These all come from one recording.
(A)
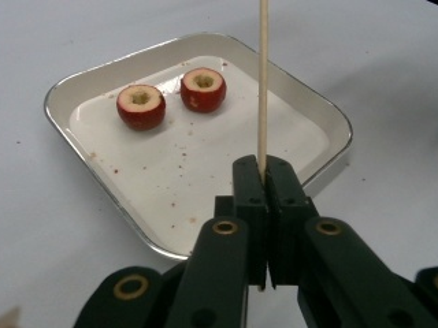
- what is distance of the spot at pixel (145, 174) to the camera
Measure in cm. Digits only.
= 17.0
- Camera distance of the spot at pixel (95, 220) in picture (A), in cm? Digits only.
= 15.3
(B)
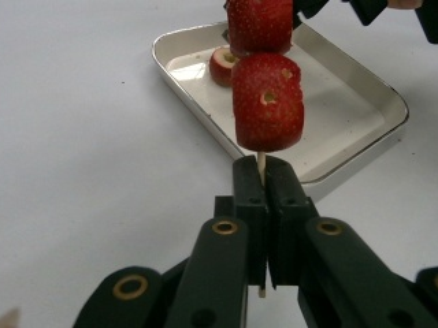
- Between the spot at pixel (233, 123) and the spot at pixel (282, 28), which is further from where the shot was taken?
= spot at pixel (233, 123)
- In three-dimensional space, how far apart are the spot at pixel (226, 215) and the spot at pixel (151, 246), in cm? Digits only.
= 6.8
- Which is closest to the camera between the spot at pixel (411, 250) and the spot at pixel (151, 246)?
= spot at pixel (151, 246)
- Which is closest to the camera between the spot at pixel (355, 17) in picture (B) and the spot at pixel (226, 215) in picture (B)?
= spot at pixel (226, 215) in picture (B)
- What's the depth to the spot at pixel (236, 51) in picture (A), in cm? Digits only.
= 24.0
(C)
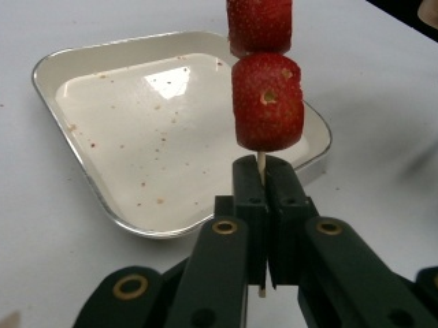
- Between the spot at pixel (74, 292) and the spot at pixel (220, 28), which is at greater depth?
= spot at pixel (220, 28)
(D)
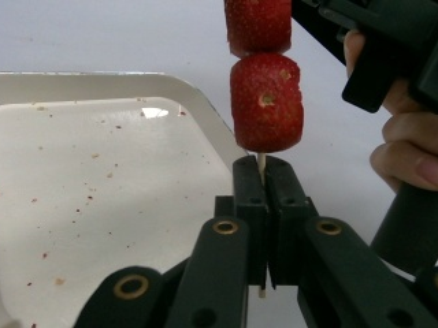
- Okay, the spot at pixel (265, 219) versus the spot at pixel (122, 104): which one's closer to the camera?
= spot at pixel (265, 219)
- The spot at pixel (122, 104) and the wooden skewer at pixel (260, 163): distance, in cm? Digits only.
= 14.8
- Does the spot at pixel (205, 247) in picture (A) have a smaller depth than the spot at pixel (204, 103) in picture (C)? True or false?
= True
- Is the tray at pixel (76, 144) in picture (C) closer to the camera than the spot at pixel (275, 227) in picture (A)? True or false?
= False
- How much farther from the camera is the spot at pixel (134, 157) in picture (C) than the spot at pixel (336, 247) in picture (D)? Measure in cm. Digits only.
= 10.9
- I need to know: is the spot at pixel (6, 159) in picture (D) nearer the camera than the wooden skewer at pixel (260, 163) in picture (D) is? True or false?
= False
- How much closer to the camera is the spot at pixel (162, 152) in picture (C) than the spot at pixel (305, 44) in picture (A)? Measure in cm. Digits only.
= 10.7
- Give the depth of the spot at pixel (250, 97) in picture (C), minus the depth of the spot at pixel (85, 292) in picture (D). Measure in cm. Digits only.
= -4.3
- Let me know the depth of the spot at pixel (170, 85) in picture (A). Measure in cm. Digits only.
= 21.9
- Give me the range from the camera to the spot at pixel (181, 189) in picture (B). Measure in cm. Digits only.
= 15.9
